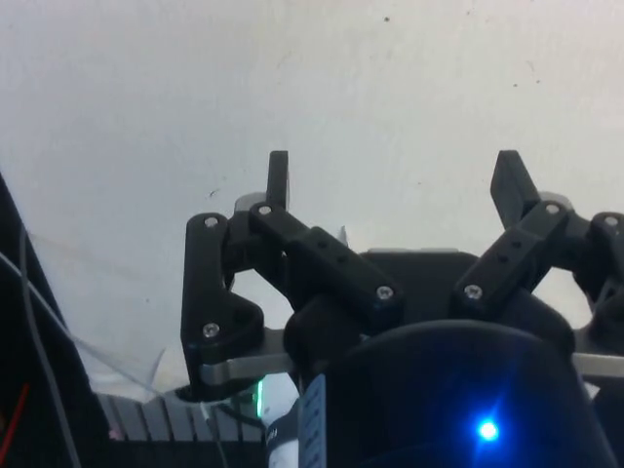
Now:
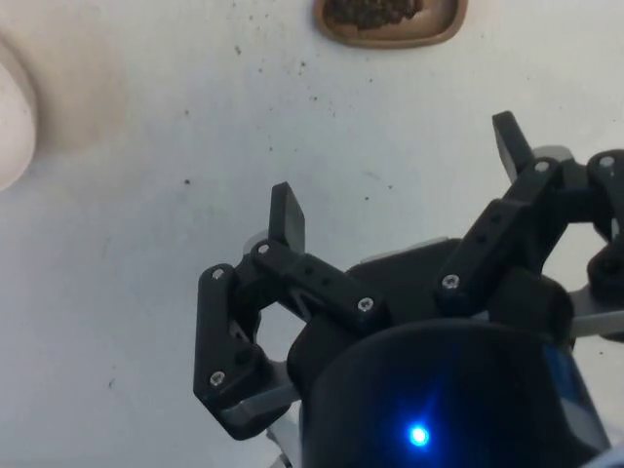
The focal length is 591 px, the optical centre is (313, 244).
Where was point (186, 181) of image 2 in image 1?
[386, 16]
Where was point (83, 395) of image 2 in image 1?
[181, 198]
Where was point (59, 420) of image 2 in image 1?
[146, 217]
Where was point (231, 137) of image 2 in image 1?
out of view
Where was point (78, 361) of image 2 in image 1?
[196, 162]
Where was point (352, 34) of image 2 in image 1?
out of view
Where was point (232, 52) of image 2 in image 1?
out of view
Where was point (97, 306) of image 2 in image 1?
[244, 113]
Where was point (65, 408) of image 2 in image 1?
[158, 206]
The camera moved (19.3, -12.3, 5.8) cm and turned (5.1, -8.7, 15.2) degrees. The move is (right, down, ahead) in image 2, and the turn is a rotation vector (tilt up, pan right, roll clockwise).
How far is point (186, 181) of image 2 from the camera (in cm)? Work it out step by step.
Match in image 1: (386, 16)
Lens distortion: small
Corrected for the turn = (386, 16) rotated by (-5.1, 8.7, -15.2) degrees = (419, 47)
Disparity in x = 419 - 186 = 233 px
Pixels from centre = 419 - 313 = 106 px
Depth = (focal length × move right - pixels from centre × move ahead) / disparity = (591 × 19.3 - 106 × 5.8) / 233 = (11406.3 - 614.8) / 233 = 10791.5 / 233 = 46.3 cm
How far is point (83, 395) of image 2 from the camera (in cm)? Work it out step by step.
Match in image 1: (181, 198)
Lens distortion: small
Corrected for the turn = (181, 198) rotated by (-5.1, 8.7, -15.2) degrees = (272, 274)
Disparity in x = 272 - 83 = 189 px
Pixels from centre = 272 - 313 = -41 px
Depth = (focal length × move right - pixels from centre × move ahead) / disparity = (591 × 19.3 - (-41) × 5.8) / 189 = (11406.3 - (-237.8)) / 189 = 11644.1 / 189 = 61.6 cm
